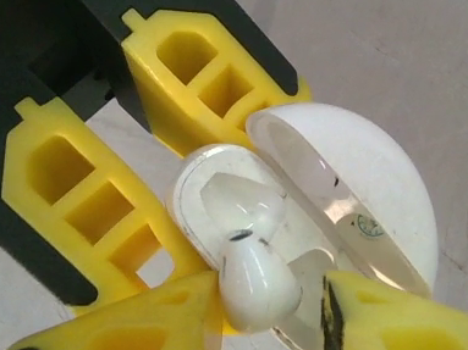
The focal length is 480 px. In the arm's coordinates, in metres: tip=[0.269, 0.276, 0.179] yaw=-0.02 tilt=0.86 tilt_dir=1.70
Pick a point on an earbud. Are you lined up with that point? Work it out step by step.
Earbud: at (260, 290)
Spot straight below the gripper: (271, 297)
Offset right in the picture ~ 0.001 m
Offset up in the picture ~ 0.000 m
Picture right, in the arm's axes = (cos(yaw), sin(yaw)) = (cos(-0.02), sin(-0.02)) = (1.000, -0.020)
Picture up, in the arm's axes = (-sin(yaw), cos(yaw)) = (0.020, 1.000)
Move = offset right * picture right + offset up * picture up = 0.001 * (1.000, -0.020) + 0.000 * (0.020, 1.000) = (0.001, 0.000) m
Goal = tip + move = (0.269, 0.276) + (0.001, 0.000) = (0.270, 0.276) m
Length of the move = sqrt(0.001**2 + 0.000**2) = 0.001 m
Lined up (within 0.02 m)? 0.001 < 0.02, so yes
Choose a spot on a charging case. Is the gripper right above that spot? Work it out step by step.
Charging case: at (358, 209)
Spot straight below the gripper: (271, 297)
Offset right in the picture ~ 0.019 m
Offset up in the picture ~ 0.014 m
Picture right, in the arm's axes = (cos(yaw), sin(yaw)) = (cos(-0.02), sin(-0.02)) = (1.000, -0.020)
Picture up, in the arm's axes = (-sin(yaw), cos(yaw)) = (0.020, 1.000)
Move = offset right * picture right + offset up * picture up = 0.019 * (1.000, -0.020) + 0.014 * (0.020, 1.000) = (0.019, 0.014) m
Goal = tip + move = (0.269, 0.276) + (0.019, 0.014) = (0.288, 0.290) m
Length of the move = sqrt(0.019**2 + 0.014**2) = 0.024 m
Lined up (within 0.02 m)? 0.024 >= 0.02, so no
